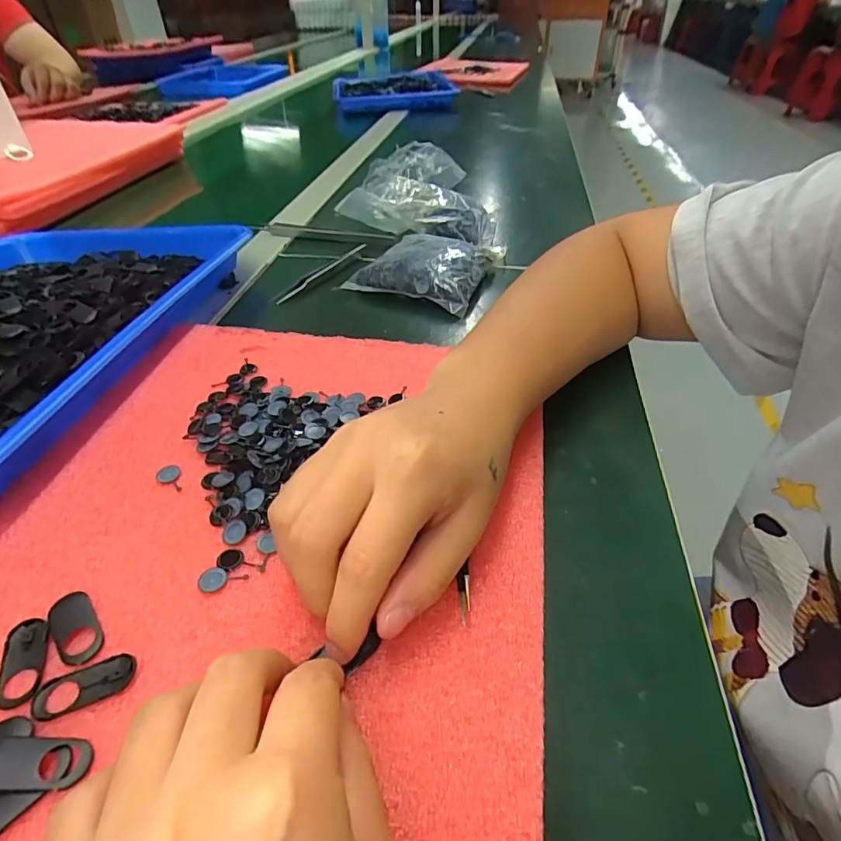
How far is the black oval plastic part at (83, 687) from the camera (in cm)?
17.2
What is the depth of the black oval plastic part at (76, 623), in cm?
18.8
